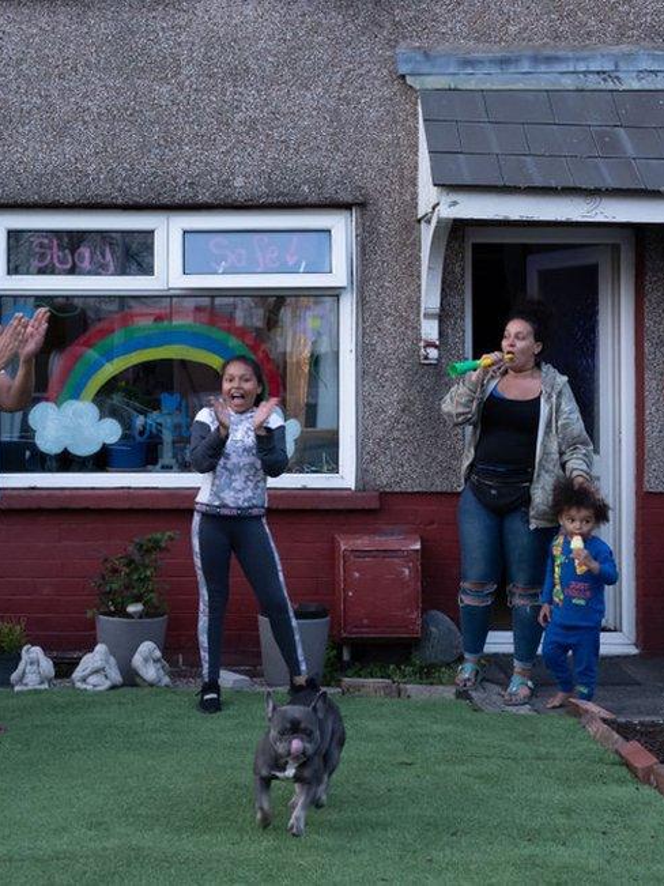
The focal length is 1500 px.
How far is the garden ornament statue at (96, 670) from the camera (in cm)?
719.9
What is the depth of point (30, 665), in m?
7.27
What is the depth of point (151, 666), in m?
7.29
